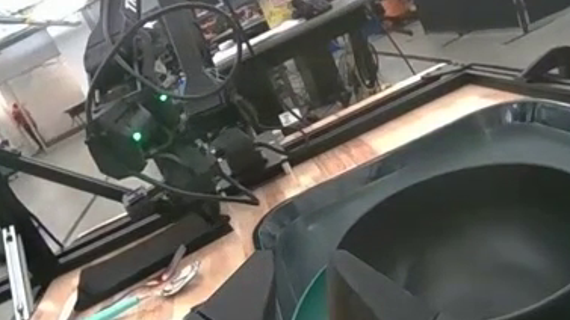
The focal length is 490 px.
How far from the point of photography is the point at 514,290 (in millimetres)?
312

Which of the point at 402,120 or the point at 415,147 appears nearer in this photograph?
the point at 415,147

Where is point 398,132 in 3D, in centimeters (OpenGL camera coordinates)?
(16.2, 4.0, -73.1)

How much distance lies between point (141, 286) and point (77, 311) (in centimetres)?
8.9

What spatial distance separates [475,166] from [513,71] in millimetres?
461

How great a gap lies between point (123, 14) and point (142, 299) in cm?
33.4

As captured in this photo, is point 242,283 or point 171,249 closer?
point 242,283

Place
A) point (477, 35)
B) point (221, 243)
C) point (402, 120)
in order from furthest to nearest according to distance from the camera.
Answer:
point (477, 35) → point (402, 120) → point (221, 243)

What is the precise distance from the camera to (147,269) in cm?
60.7

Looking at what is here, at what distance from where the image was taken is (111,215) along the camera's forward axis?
31.47 inches

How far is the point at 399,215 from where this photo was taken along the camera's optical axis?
340 mm

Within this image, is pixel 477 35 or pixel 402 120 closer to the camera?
pixel 402 120

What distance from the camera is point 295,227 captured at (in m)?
0.557

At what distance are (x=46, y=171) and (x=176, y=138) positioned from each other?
0.807 feet

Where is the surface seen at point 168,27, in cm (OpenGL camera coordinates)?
(-16.5, 18.6, -69.6)

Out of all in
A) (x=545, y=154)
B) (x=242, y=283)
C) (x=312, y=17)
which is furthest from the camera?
(x=312, y=17)

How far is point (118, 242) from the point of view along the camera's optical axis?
73.7cm

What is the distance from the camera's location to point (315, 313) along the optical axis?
0.343 m

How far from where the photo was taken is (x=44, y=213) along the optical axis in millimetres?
765

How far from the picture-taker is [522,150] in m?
0.522

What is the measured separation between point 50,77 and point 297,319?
403.2cm

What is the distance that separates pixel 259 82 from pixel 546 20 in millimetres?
3382

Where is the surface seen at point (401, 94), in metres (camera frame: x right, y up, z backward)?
(0.190, 0.107, -0.836)
